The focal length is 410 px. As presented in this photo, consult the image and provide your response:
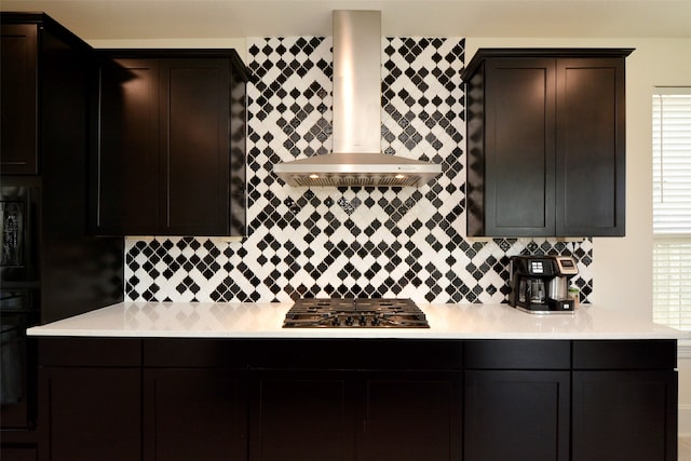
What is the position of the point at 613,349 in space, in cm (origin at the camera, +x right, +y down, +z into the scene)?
(126, 56, 194)

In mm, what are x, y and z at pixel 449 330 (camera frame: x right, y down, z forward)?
(491, 474, 1955)

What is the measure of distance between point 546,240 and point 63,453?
2929 millimetres

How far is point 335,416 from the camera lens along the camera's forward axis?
1.97 meters

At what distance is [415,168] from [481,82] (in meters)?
0.72

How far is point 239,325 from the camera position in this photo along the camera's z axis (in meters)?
2.07

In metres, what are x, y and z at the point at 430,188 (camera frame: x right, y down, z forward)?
(0.55, -0.27, 2.69)

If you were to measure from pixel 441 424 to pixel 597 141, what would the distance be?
5.71 feet

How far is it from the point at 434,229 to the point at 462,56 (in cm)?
113

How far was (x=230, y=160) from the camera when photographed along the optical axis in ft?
7.77

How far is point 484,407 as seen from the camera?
1.96m

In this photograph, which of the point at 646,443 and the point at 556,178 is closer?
the point at 646,443

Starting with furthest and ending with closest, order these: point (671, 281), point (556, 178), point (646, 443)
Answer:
point (671, 281) > point (556, 178) > point (646, 443)

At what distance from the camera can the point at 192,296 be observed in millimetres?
2713

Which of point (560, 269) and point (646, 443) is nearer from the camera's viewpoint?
point (646, 443)

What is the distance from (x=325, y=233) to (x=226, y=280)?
72cm

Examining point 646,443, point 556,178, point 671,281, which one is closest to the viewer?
point 646,443

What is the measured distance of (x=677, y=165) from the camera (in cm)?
281

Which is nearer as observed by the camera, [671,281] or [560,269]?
[560,269]

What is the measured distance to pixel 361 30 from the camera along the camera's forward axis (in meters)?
2.36

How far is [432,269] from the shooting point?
2.68m

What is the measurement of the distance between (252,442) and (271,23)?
7.68ft

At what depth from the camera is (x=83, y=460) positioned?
1994 millimetres
